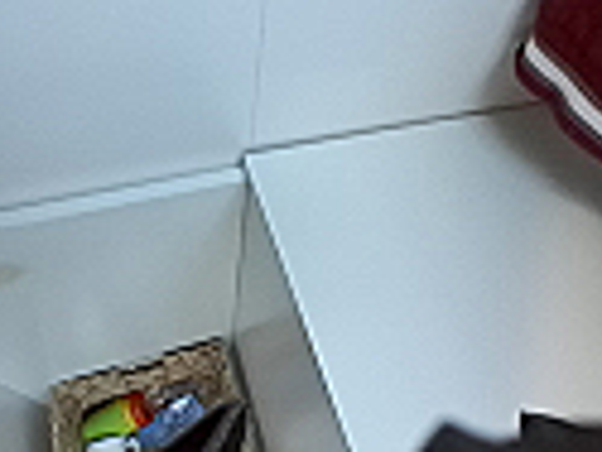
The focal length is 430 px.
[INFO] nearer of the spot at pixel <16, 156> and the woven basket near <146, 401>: the spot at pixel <16, 156>
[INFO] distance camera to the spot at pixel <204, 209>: 0.476 metres
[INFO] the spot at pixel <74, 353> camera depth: 0.682 metres
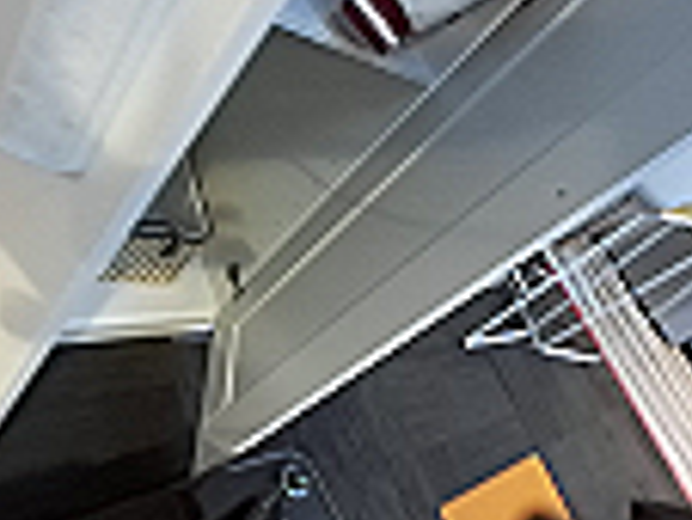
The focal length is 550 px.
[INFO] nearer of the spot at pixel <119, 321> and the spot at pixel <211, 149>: the spot at pixel <119, 321>
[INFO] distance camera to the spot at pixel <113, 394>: 1.103 metres
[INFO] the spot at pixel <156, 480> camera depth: 1.055 metres
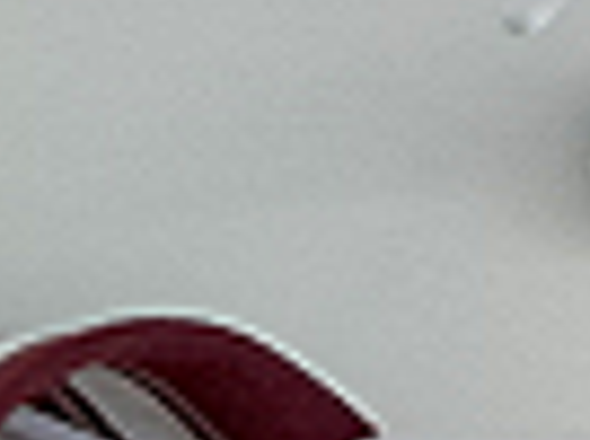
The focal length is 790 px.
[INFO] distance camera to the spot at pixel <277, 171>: 0.204 metres
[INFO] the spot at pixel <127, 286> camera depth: 0.207 metres
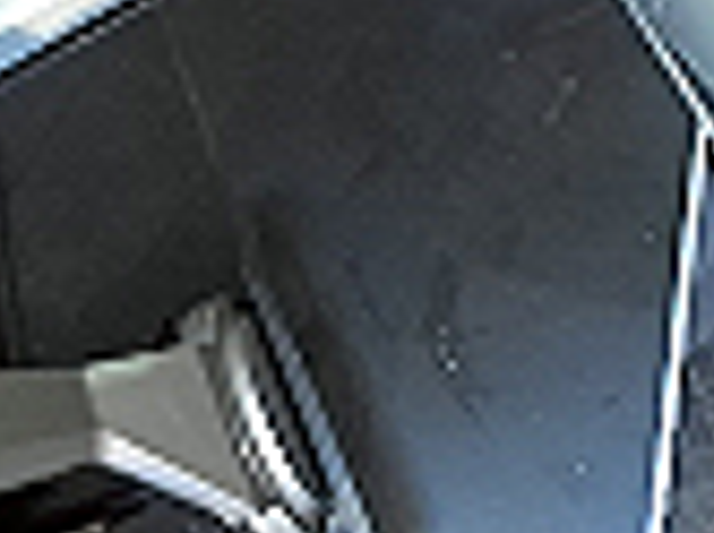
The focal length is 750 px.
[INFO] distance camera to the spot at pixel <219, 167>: 0.446 metres
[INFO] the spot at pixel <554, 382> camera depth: 0.384 metres
